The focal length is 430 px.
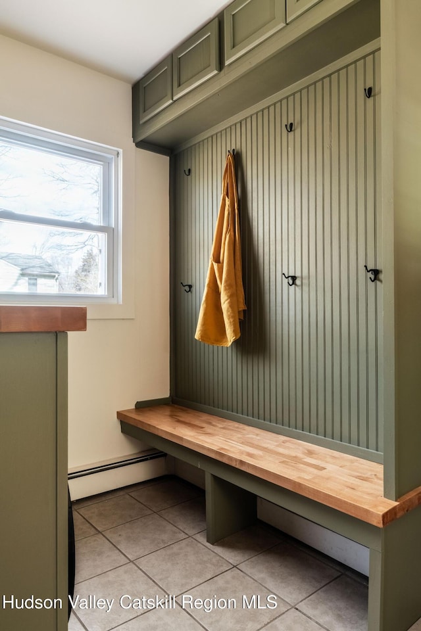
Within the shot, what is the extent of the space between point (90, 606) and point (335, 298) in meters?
1.56

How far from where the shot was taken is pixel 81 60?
8.24 feet

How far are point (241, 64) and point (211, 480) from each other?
193 centimetres

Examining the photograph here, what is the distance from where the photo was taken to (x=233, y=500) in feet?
6.97

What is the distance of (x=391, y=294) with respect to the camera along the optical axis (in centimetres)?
140

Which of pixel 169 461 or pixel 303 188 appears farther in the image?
pixel 169 461

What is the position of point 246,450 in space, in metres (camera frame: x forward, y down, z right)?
(1.90, 0.59, 0.16)

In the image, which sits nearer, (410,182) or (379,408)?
(410,182)

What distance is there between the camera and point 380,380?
68.4 inches

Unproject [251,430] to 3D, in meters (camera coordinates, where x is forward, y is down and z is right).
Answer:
(2.25, 0.60, 0.21)

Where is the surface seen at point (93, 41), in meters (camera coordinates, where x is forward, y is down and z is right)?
(2.33, -1.48, -0.63)

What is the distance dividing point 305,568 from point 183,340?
149cm

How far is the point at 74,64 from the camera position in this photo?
99.7 inches

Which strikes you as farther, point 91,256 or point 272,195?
point 91,256

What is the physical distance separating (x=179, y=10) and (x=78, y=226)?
1.24 m

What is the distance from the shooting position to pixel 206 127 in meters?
2.58

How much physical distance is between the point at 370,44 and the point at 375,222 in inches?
27.8

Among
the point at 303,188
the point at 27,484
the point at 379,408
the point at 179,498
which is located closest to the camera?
the point at 27,484

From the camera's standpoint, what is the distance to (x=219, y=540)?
2072 mm

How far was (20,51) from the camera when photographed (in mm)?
2342

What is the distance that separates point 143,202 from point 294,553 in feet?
7.14

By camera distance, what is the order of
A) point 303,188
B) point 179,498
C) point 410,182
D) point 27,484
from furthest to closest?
point 179,498 > point 303,188 > point 410,182 > point 27,484

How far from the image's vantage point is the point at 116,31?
7.36ft
